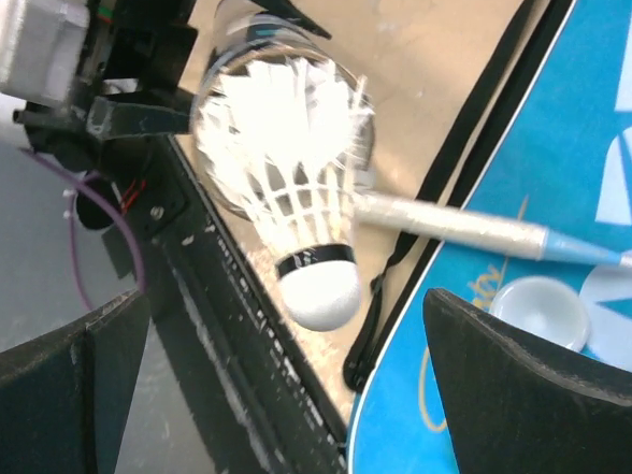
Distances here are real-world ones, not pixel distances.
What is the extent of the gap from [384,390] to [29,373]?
1.051 ft

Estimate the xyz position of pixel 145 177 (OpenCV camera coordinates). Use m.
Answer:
(-0.197, -0.068, 0.530)

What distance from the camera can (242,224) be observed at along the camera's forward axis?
475mm

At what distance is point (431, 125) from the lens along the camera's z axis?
0.427 meters

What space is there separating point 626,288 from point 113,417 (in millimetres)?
345

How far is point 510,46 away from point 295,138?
347 millimetres

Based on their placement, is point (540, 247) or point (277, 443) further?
point (277, 443)

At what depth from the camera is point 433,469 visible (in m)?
0.343

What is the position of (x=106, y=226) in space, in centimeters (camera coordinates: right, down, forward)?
(-24.5, -1.3, 53.3)

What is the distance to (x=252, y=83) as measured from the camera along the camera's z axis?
146mm

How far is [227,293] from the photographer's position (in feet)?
1.501

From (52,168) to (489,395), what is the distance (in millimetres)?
621

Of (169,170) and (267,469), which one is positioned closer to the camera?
(267,469)

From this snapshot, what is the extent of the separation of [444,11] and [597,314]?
0.992 ft

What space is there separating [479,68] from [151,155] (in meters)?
0.356

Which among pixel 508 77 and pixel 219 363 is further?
pixel 219 363

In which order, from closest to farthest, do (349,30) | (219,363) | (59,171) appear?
1. (219,363)
2. (349,30)
3. (59,171)

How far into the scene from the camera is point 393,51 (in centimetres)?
46.1

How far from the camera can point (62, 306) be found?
52.9 cm

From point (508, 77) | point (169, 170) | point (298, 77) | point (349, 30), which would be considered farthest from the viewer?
point (169, 170)

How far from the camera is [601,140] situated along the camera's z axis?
0.365 m

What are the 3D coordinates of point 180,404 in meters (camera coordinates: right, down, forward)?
(-0.132, 0.162, 0.439)

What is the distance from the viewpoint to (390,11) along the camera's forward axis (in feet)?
1.557
